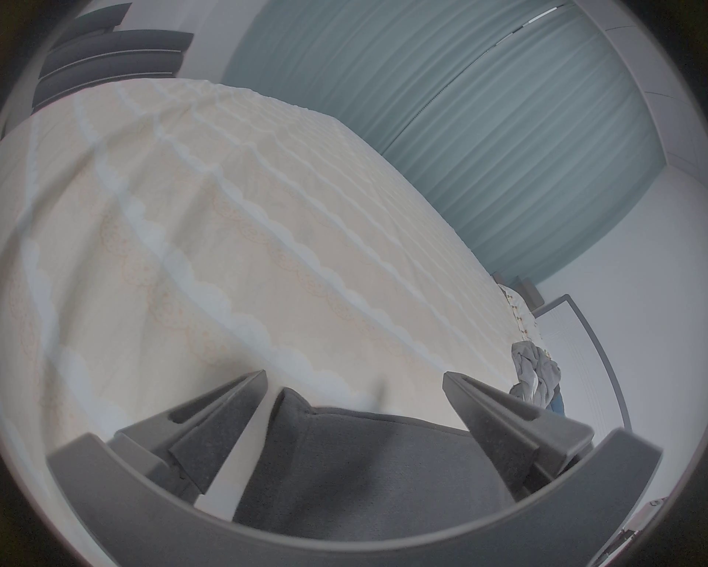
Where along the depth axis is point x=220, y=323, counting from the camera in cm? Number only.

8.7

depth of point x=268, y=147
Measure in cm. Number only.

20.9

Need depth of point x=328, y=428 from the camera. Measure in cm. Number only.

8.7

